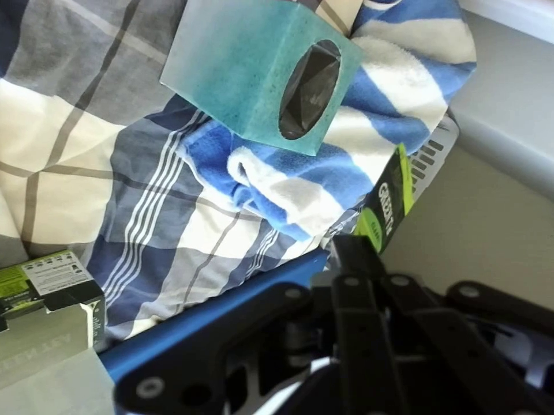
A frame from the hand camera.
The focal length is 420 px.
Q: Range to the green tea box at (8, 332)?
A: 37.3 centimetres
Q: Range to the spot at pixel (276, 138)?
A: 37.6 centimetres
Q: Range to the spot at pixel (120, 34)?
A: 36.5 centimetres
Q: Range to the spot at pixel (167, 21)?
A: 38.7 centimetres
Q: Range to the spot at pixel (119, 376)?
A: 65.8 centimetres
